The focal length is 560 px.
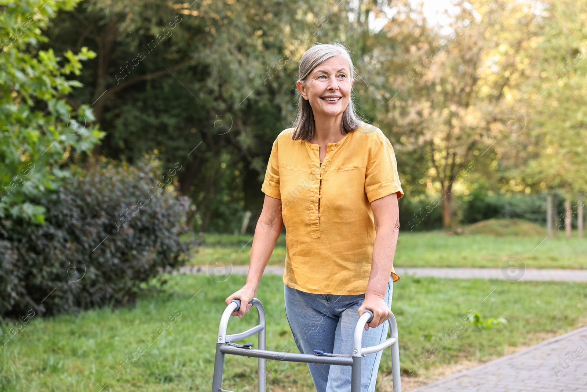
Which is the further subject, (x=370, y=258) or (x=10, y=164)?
(x=10, y=164)

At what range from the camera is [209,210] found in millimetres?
22141

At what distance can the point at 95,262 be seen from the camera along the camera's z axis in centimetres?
717

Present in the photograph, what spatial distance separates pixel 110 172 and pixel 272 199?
19.3 ft

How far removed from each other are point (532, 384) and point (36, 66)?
571cm

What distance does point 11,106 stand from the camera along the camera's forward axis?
577cm

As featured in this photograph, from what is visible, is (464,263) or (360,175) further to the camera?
(464,263)

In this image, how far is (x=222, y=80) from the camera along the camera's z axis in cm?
1367

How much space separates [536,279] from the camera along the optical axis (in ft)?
34.7

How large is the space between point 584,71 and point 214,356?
16143mm

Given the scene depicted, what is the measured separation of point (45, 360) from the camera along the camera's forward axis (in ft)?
16.5

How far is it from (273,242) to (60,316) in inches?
197

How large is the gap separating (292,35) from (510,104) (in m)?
12.3

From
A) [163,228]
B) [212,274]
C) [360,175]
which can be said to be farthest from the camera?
[212,274]

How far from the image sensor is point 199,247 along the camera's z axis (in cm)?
852

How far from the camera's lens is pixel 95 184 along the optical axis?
7496 millimetres

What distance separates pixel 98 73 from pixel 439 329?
12878 mm

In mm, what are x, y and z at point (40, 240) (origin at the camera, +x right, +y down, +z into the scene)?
(-2984, 529, 6652)

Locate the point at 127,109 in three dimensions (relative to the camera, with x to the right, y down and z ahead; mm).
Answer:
(-4811, -2504, 16281)

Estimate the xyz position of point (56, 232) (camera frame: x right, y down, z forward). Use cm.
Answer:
(-282, 43, 671)

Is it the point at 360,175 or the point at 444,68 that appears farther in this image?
the point at 444,68

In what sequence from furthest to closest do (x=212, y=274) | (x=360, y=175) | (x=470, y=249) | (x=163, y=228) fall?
1. (x=470, y=249)
2. (x=212, y=274)
3. (x=163, y=228)
4. (x=360, y=175)

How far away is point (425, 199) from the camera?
27797 mm
